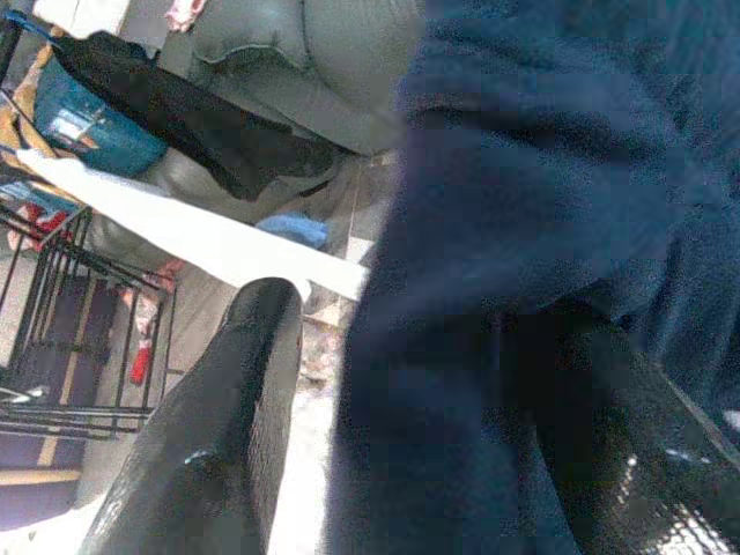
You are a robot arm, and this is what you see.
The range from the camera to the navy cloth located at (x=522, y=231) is 7 centimeters.
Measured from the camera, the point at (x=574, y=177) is 8 centimeters away.
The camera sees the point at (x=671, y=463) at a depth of 6 centimeters.
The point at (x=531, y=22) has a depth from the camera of 8 centimeters.
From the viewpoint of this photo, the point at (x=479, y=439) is 7 centimeters away.
